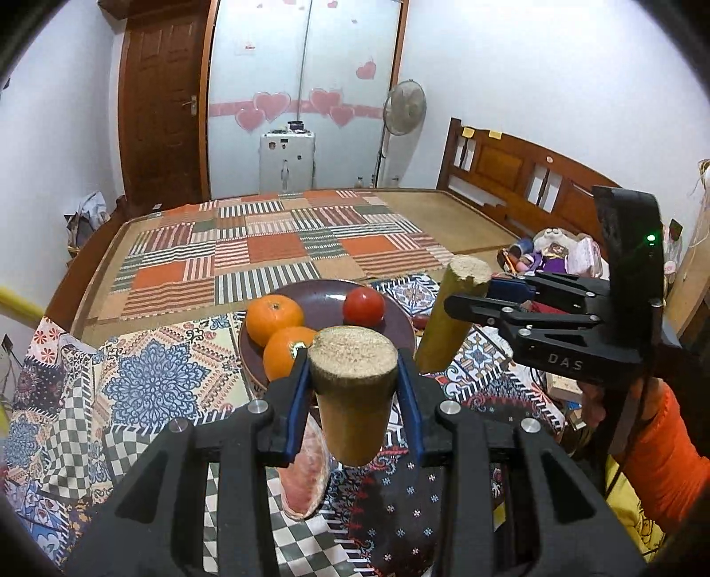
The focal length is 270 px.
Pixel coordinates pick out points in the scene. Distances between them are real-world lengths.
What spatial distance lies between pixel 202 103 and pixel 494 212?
6.663ft

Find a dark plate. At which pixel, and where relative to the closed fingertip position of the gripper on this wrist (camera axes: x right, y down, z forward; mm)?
[320, 300], offset (-46, -17, 227)

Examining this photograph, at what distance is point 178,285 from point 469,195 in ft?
5.234

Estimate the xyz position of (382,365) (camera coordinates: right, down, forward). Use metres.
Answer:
(0.010, 0.030, 0.102)

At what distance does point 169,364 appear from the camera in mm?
255

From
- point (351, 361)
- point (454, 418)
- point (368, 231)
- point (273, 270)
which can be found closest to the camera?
point (454, 418)

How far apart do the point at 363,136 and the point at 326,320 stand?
2168 mm

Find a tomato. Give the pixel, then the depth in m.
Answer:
[363,306], 0.305 m

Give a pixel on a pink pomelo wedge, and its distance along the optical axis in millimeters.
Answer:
(306,480), 167 millimeters

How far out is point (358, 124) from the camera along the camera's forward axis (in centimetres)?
197.8

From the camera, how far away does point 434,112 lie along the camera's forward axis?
160.5 centimetres

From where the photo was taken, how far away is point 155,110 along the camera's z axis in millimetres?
1557

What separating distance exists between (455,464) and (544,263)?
3.542ft

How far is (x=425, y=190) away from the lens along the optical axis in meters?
1.652

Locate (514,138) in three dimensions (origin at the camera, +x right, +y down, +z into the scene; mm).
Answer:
(843, -782, 1107)

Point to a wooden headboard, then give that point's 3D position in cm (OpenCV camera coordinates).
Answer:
(510, 178), at (83.5, -58.5, 122.1)

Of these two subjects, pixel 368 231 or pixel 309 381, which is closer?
pixel 309 381

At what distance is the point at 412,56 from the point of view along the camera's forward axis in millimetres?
1580

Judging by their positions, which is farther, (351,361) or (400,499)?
(400,499)

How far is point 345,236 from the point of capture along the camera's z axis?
961 mm

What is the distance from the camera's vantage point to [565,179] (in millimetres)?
931

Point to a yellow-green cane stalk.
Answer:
(353, 400)
